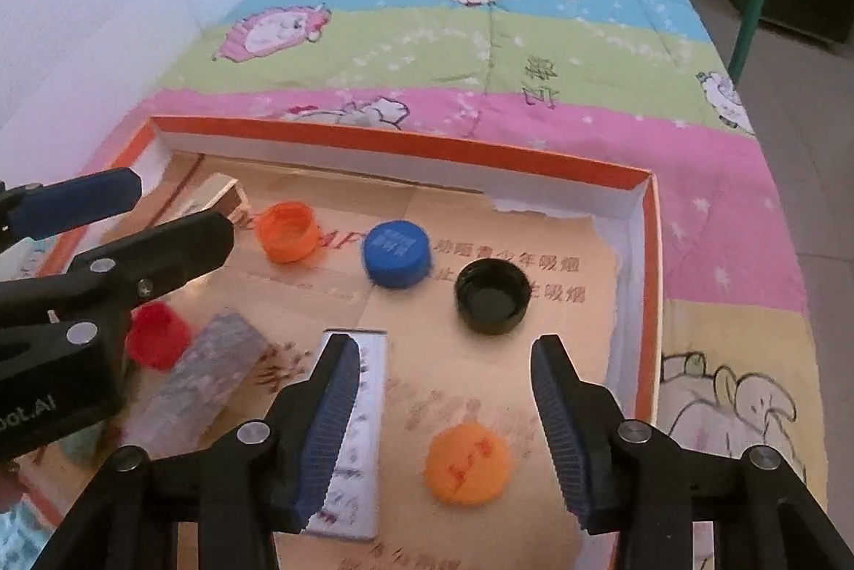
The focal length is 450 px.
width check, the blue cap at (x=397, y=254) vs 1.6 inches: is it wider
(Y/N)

N

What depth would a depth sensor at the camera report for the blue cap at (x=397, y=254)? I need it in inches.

7.3 inches

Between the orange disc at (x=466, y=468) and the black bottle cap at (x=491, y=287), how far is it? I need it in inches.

2.9 inches

